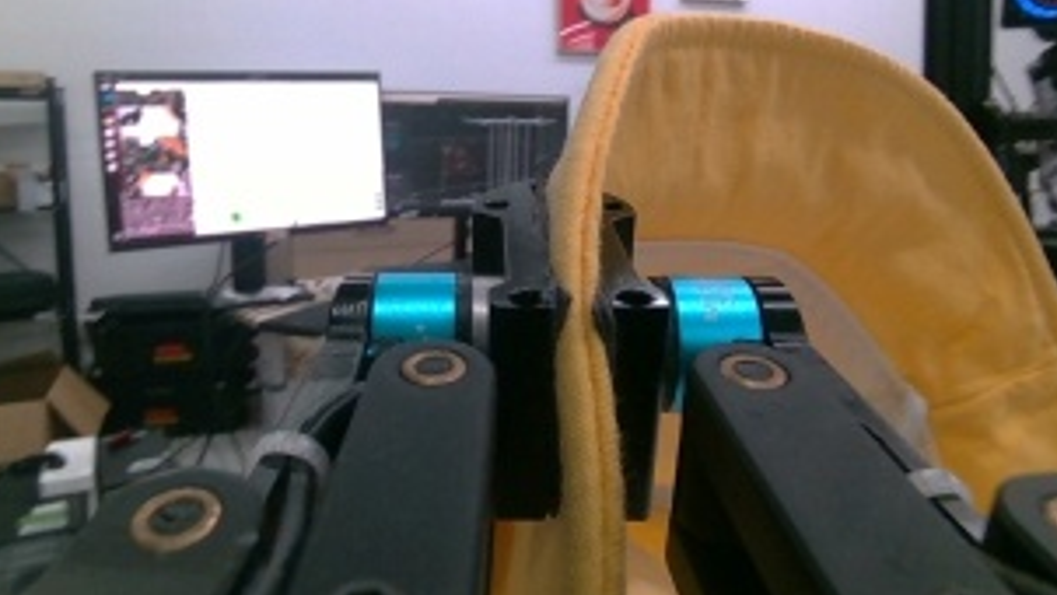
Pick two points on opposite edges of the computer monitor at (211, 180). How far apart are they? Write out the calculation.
Real size ≈ 60.6 cm
Endpoints: (103, 180), (383, 180)
Size in pixels = 383 - 103 = 280 px
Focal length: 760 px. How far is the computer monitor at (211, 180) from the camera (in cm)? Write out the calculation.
Depth = focal length · real size / size in pixels = 760 · 60.6 / 280 = 164.5 cm
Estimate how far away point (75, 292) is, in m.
2.682
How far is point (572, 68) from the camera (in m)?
3.535
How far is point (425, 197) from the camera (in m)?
1.990
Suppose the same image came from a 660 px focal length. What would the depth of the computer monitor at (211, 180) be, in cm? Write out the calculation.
Depth = focal length · real size / size in pixels = 660 · 60.6 / 280 = 142.8 cm
